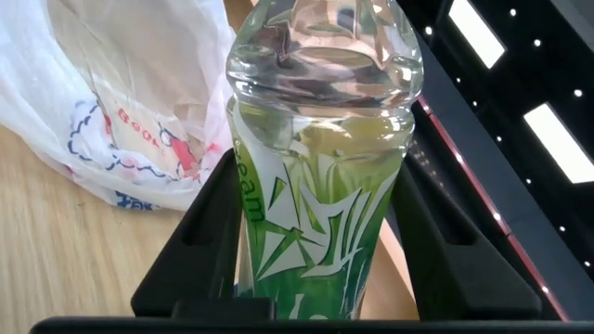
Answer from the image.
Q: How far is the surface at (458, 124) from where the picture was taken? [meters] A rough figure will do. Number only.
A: 2.18
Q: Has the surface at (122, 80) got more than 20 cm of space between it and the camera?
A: yes
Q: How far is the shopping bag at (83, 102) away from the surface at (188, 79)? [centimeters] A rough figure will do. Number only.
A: 22
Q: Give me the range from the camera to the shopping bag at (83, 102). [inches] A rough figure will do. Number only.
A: 9
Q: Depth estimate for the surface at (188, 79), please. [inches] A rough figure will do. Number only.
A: 17
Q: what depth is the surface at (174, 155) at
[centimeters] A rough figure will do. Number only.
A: 36
